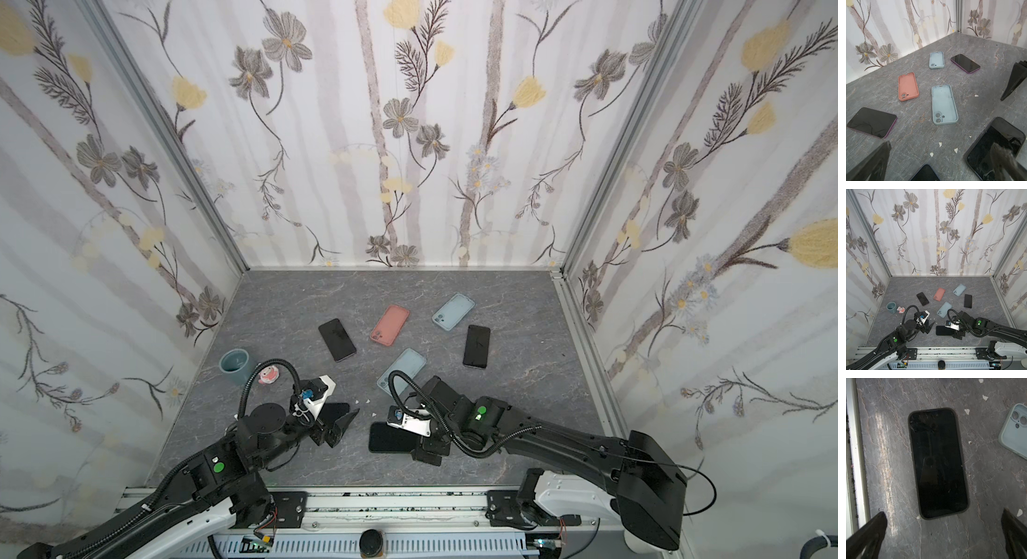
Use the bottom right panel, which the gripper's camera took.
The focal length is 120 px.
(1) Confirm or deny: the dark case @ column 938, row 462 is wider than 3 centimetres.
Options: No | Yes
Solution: Yes
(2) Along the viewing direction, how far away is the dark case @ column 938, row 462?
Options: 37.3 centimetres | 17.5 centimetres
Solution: 17.5 centimetres
